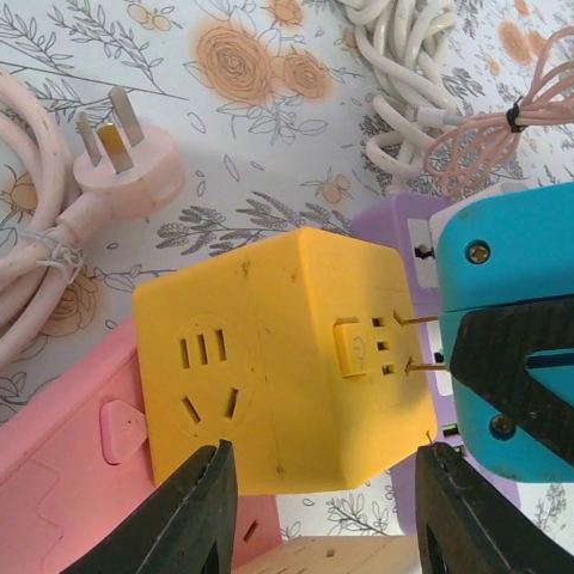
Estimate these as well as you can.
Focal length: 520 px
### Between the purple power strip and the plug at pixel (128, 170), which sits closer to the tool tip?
If you compare the purple power strip and the plug at pixel (128, 170), the one nearest the gripper jaws is the plug.

